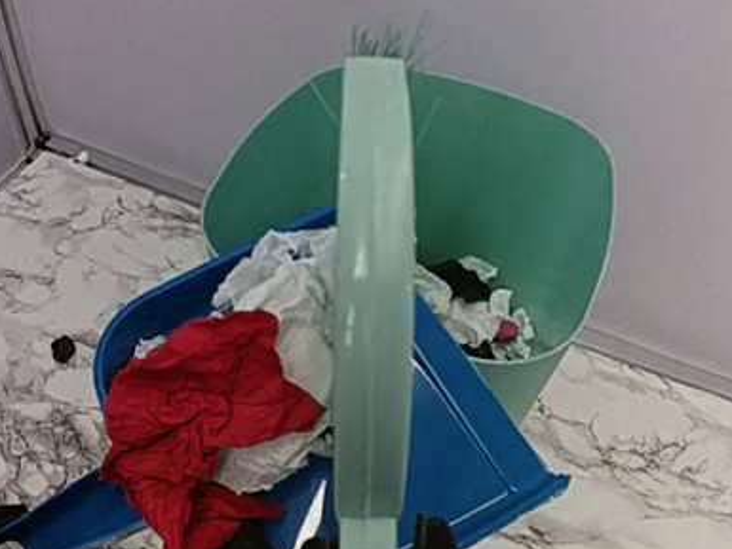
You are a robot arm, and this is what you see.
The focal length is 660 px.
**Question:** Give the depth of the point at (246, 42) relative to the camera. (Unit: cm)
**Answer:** 56.0 centimetres.

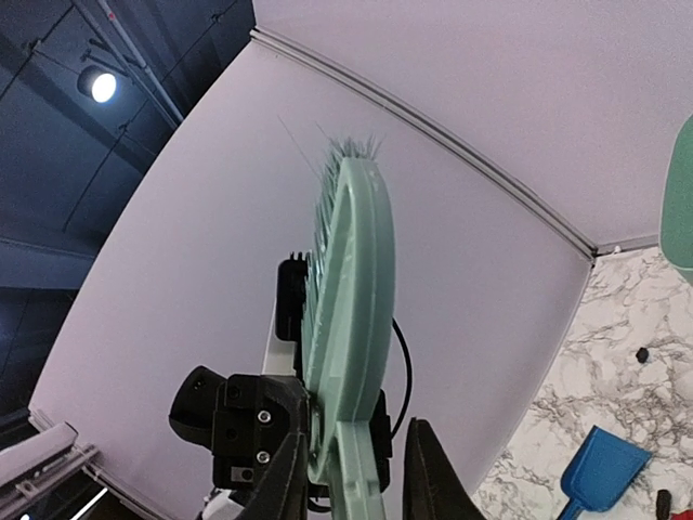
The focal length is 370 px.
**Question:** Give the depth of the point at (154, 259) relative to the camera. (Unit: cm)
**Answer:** 69.1 centimetres.

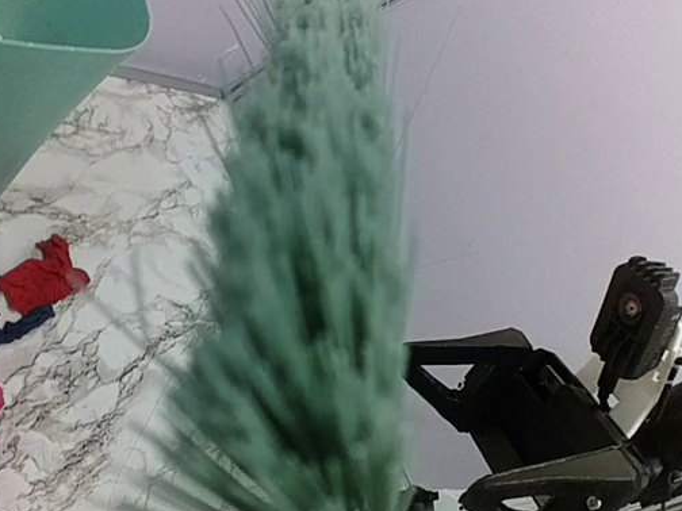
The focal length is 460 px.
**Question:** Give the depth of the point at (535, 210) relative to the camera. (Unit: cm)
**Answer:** 65.9 centimetres.

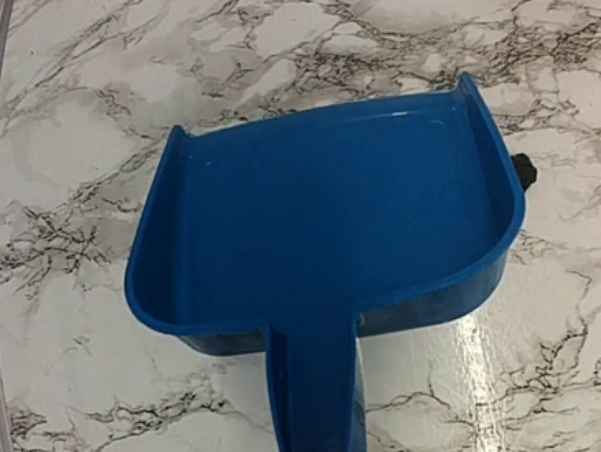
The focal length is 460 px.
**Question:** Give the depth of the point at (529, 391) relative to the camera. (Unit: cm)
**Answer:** 21.7 centimetres.

